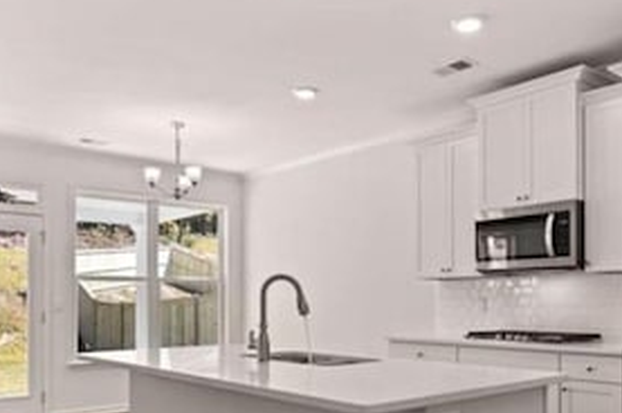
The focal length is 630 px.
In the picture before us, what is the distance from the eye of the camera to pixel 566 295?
168 inches

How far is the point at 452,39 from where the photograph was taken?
3.76 metres

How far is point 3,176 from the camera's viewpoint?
6045mm

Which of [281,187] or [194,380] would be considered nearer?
[194,380]

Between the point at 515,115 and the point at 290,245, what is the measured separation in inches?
130

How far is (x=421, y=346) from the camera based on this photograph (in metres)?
4.51

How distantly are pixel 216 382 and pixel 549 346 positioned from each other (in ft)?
7.58

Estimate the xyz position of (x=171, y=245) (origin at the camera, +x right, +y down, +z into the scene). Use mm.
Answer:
(-1544, 477, 7147)

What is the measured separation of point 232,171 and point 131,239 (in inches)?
56.7

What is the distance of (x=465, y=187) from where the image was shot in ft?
15.7

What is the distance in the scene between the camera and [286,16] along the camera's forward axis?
3.50 metres

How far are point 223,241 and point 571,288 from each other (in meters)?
4.32

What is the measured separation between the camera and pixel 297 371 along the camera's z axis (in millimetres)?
2399

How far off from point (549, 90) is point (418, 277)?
5.69 feet

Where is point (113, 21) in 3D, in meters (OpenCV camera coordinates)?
(-1.04, -0.95, 3.58)

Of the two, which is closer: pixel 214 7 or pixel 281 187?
pixel 214 7

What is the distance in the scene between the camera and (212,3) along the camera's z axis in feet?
11.0

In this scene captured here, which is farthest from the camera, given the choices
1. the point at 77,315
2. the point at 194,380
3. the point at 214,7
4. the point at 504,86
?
the point at 77,315

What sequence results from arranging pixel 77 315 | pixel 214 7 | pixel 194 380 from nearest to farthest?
pixel 194 380, pixel 214 7, pixel 77 315

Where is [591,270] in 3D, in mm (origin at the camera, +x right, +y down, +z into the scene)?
(1724, 403, 3788)

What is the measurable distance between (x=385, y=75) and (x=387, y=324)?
247 centimetres

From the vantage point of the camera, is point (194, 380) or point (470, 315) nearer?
point (194, 380)

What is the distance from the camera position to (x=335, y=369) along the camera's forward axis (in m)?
2.43
